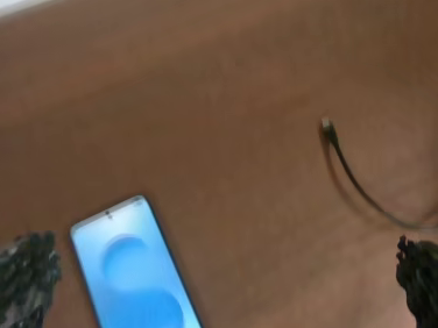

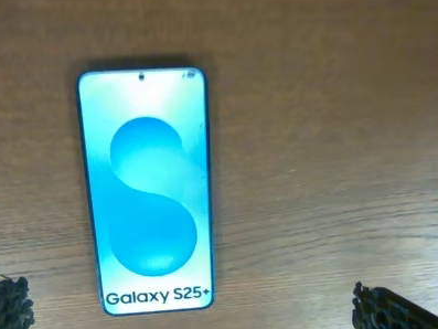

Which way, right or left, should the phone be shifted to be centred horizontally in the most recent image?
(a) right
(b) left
(a)
